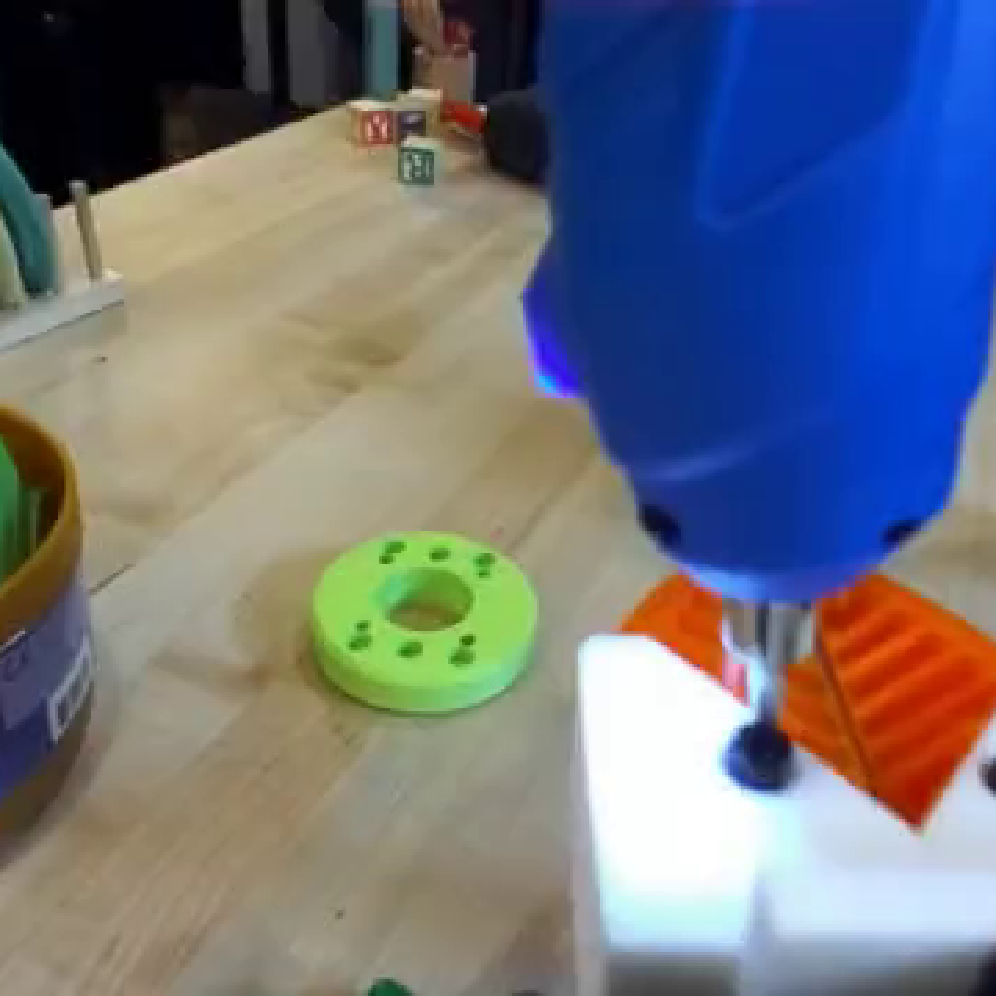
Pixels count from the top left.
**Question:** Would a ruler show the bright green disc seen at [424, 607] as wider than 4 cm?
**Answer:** Yes

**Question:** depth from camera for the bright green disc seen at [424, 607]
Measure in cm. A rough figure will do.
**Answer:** 41

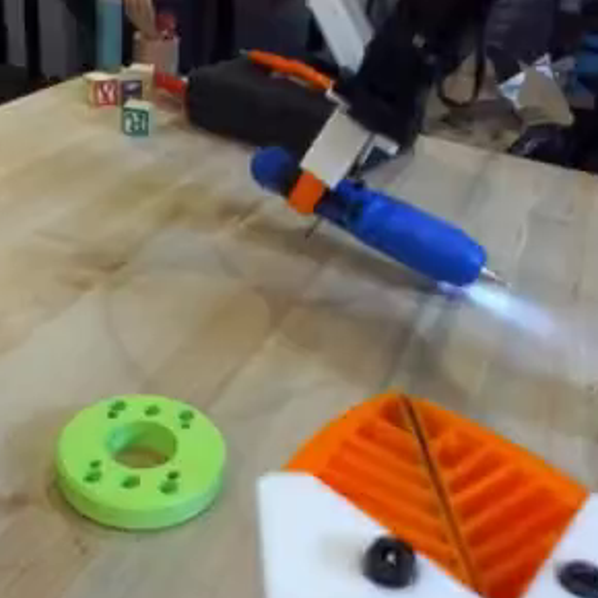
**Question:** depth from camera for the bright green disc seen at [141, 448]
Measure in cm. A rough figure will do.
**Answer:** 41

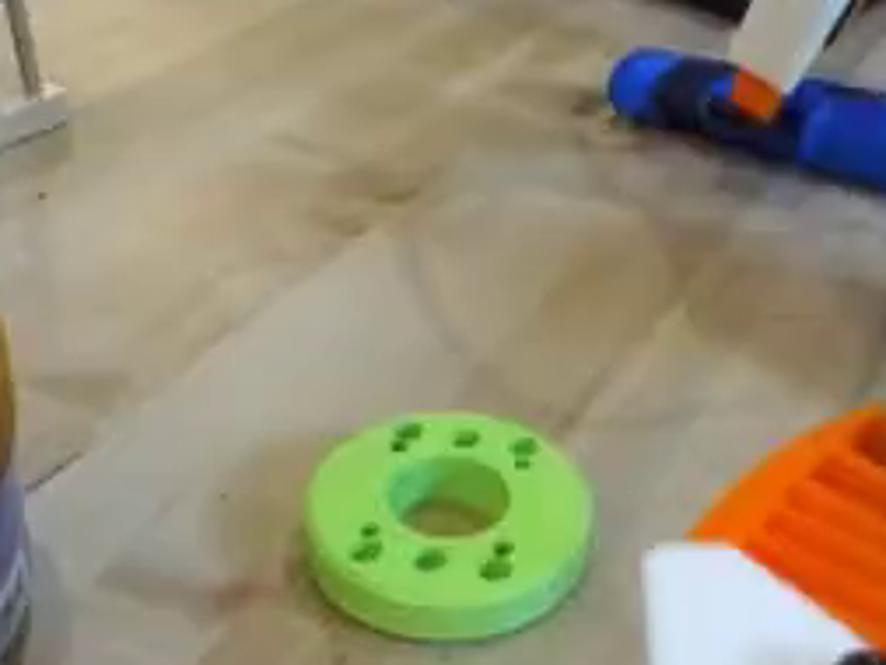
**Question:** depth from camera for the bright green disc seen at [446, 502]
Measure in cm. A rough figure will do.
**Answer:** 41

